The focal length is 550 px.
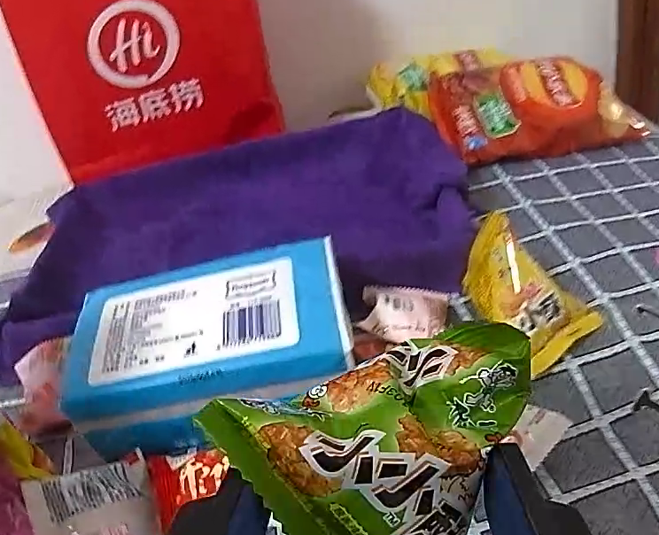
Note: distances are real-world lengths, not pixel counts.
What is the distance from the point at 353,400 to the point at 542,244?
0.955 feet

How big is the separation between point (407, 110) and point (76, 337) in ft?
1.112

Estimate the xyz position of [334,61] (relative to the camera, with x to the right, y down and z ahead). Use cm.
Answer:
(0.2, -24.0, 60.4)

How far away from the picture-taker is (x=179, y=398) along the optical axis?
0.257 m

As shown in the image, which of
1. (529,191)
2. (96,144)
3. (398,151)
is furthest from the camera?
(96,144)

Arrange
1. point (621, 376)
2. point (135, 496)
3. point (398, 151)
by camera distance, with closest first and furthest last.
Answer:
point (135, 496)
point (621, 376)
point (398, 151)

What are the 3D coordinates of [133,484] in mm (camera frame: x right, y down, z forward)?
(-101, 106, 246)

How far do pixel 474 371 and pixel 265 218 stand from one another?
0.346 m

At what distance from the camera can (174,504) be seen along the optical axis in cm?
23.8

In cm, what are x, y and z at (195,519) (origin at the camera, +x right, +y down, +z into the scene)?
(-2.3, 4.2, 8.3)

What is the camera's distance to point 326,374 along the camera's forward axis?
0.255 meters

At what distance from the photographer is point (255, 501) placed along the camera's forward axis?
9.7cm

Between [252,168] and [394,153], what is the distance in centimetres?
13.1

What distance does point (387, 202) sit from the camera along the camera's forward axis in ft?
1.403

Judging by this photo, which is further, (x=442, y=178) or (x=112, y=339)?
(x=442, y=178)

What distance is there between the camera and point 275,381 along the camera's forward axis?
0.255 meters

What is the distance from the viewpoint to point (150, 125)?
493 mm

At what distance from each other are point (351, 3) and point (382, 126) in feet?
0.637

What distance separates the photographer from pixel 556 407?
0.259 m

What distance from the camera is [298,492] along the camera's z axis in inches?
3.86

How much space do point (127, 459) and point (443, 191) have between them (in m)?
0.269

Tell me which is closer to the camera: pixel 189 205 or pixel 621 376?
pixel 621 376

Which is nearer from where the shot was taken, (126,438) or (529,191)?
(126,438)
